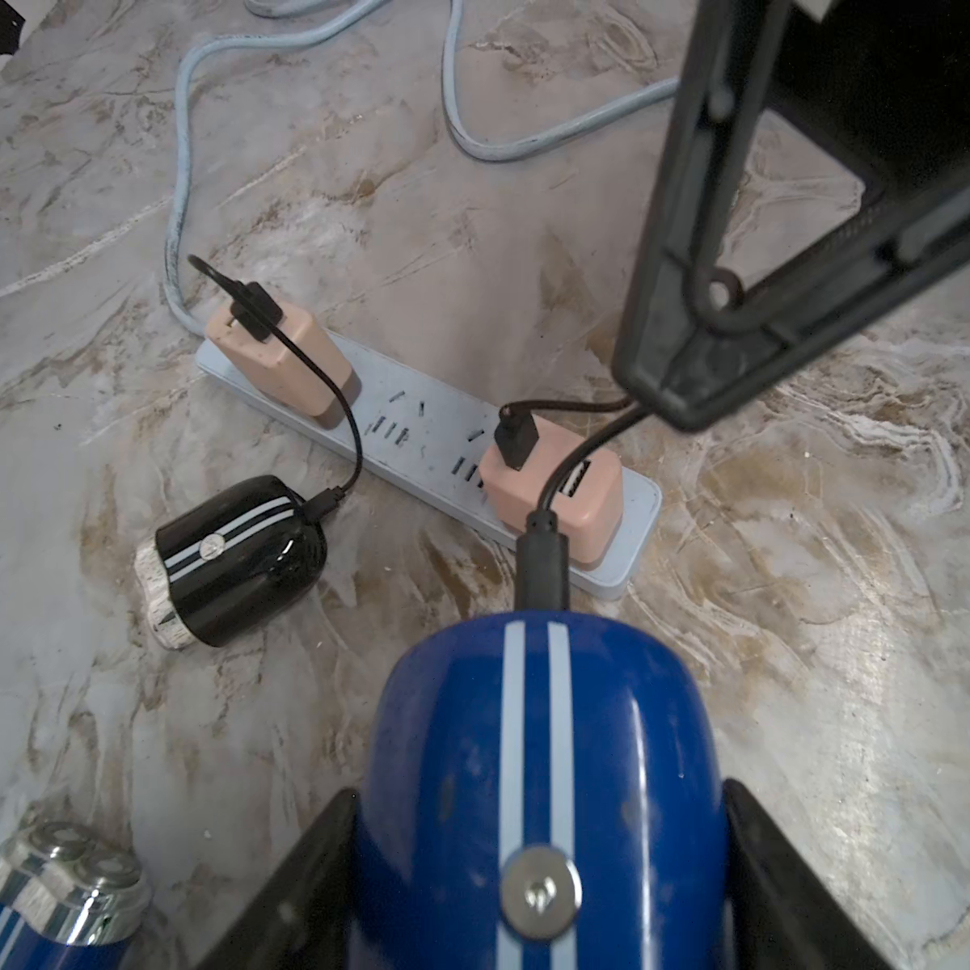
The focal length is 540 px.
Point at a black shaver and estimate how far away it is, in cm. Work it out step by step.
Position in the image: (233, 555)
Endpoints: (193, 508), (260, 619)
Span in the image = √((260 - 193)² + (619 - 508)²) = 130 px
Actual span ≈ 5.1 cm
Distance from the camera = focal length × actual span / span in the image = 540 × 5.1 / 130 = 21.2 cm
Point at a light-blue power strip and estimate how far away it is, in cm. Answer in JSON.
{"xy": [422, 421], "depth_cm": 22.9}
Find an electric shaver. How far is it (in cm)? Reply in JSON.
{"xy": [542, 755], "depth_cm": 7.2}
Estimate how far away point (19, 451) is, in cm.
28.9
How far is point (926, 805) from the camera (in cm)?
18.3
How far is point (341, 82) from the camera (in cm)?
37.0
